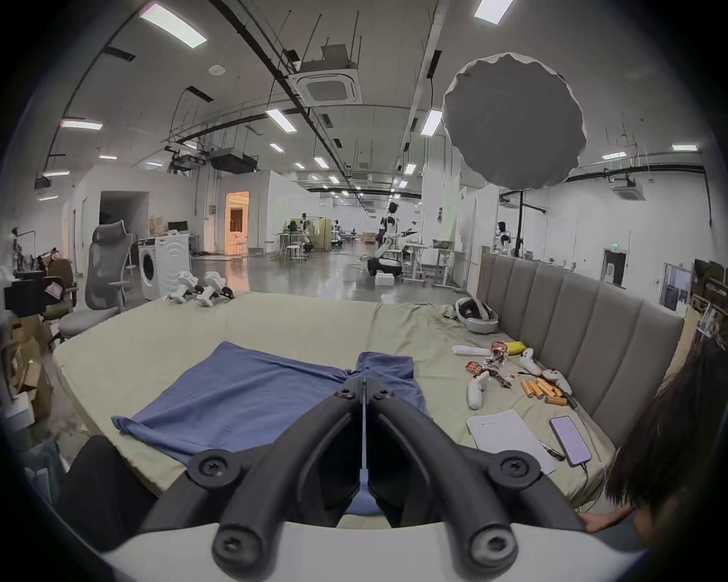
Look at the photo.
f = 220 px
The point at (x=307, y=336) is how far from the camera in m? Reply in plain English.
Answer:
Around 0.77 m.
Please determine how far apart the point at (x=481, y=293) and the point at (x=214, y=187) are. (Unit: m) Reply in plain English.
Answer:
Close to 8.32 m.
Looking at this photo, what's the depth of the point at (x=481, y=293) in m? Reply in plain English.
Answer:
1.10 m from the camera.
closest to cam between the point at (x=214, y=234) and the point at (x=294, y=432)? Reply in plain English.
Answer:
The point at (x=294, y=432) is nearer the lens.
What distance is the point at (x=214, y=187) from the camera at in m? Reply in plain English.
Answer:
The depth is 5.75 m.
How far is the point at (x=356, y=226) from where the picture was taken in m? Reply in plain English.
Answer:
It's about 7.20 m away.
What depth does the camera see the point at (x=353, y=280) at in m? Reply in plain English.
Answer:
Roughly 4.06 m from the viewpoint.
